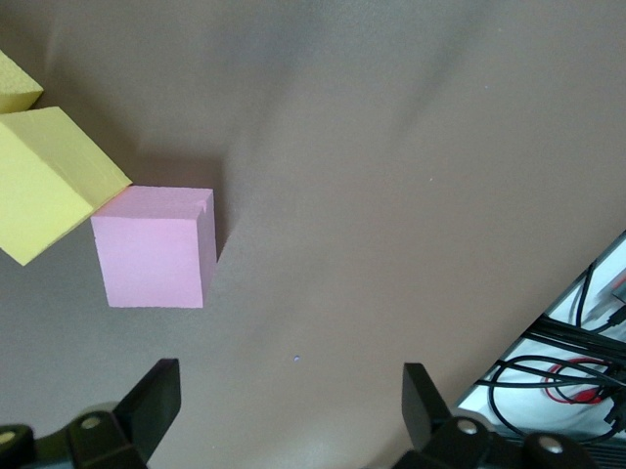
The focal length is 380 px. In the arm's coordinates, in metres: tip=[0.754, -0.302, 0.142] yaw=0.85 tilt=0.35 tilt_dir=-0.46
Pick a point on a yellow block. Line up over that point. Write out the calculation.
Yellow block: at (21, 90)
Where the gripper would land: (284, 242)
Gap right in the image ≈ -0.146 m
Gap up in the image ≈ 0.116 m
Image right, in the arm's axes = (cos(yaw), sin(yaw)) = (cos(0.85), sin(0.85)) = (0.660, 0.751)
Image up, in the arm's axes = (-sin(yaw), cos(yaw)) = (-0.751, 0.660)
Move = gap right × image right + gap up × image up = -0.146 × (0.660, 0.751) + 0.116 × (-0.751, 0.660) = (-0.183, -0.033) m
Target = tip + move = (0.754, -0.302) + (-0.183, -0.033) = (0.571, -0.335) m
Distance to move = √((-0.183)² + (-0.033)²) = 0.186 m
Lined up to begin with (within 0.02 m)? 0.186 ≥ 0.02, so no
